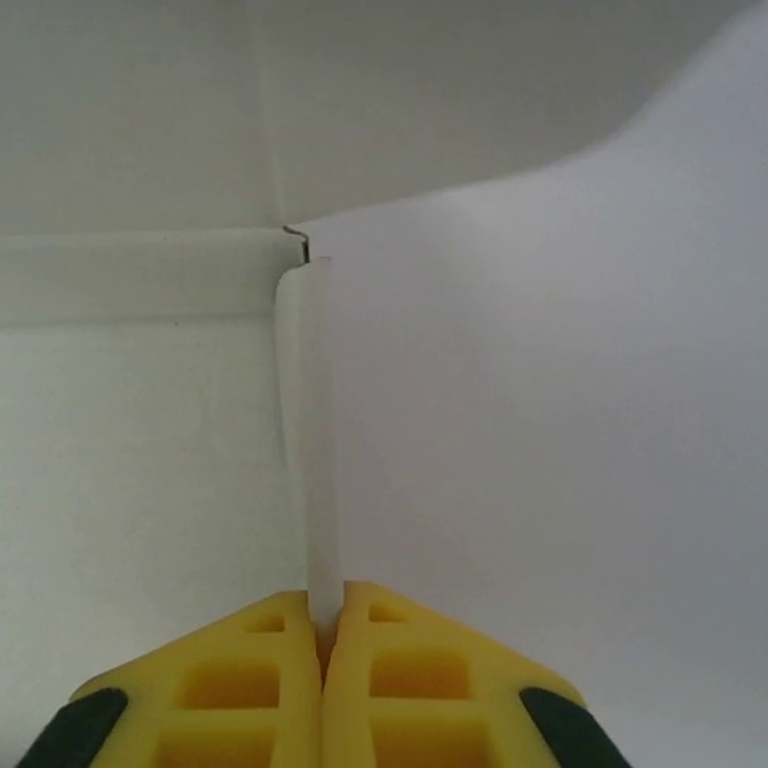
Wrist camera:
### Measured only along the gripper's pointing direction, how far away from the fingertips is the paper box at column 42, row 448, in centimeters? Reply in plain English.
Close to 3.4 centimetres.

### In the image from the wrist camera, what shift lines the gripper up on the paper box at column 42, row 448, in centimeters? Reply in plain English.
The move is 5.4 centimetres to the left and 0.9 centimetres up.

